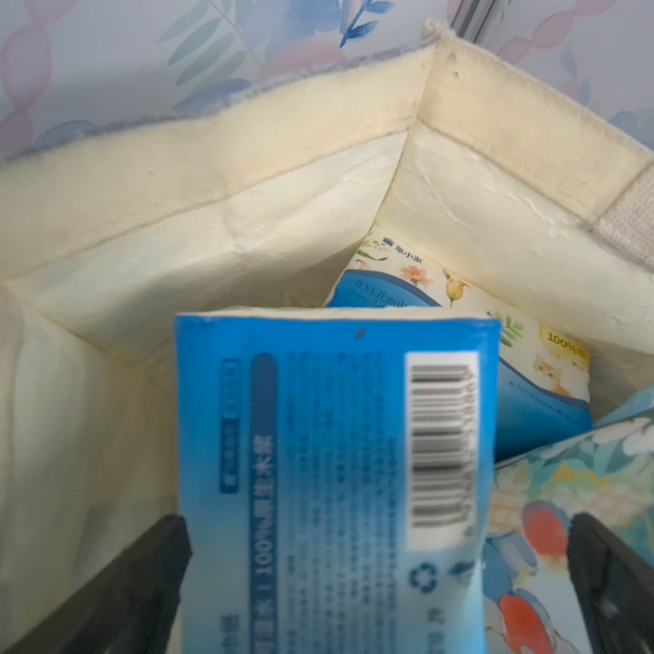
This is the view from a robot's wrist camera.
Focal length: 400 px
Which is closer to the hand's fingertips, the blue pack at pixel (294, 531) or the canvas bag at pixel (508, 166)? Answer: the blue pack
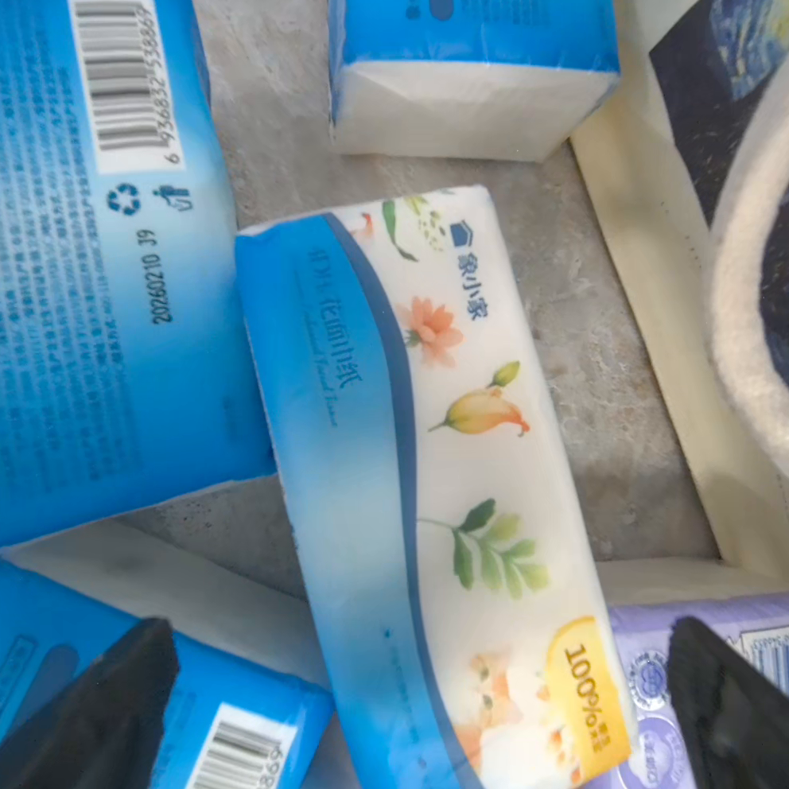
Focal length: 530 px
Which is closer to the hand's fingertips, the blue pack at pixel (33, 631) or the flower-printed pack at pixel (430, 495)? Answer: the flower-printed pack
